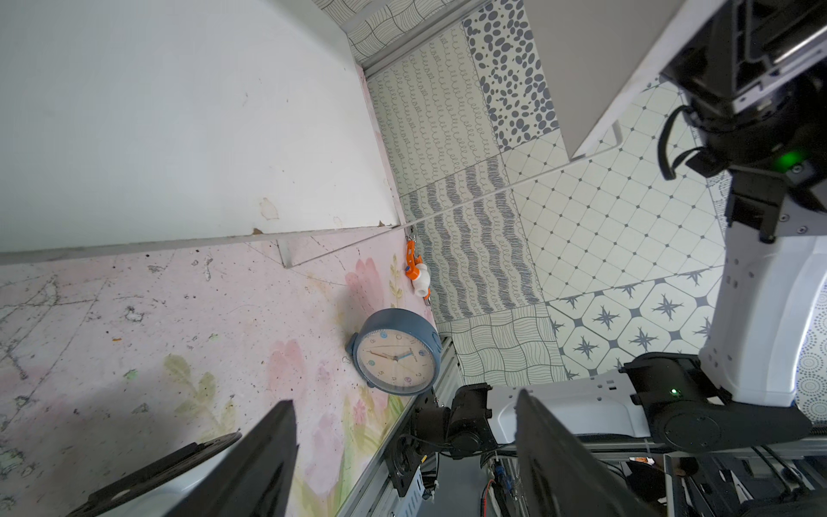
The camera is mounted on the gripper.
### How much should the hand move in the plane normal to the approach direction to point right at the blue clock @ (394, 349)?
left 18mm and down 207mm

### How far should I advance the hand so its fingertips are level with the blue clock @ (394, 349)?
about 240mm

